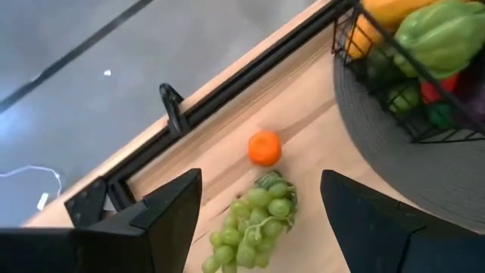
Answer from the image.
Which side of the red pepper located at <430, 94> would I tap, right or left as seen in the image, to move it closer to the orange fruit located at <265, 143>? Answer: Right
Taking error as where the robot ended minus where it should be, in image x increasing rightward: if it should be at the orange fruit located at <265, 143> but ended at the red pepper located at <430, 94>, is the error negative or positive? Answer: Positive
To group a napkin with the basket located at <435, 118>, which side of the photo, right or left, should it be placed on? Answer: Right
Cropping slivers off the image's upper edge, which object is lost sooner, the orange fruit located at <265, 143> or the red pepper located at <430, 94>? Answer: The red pepper
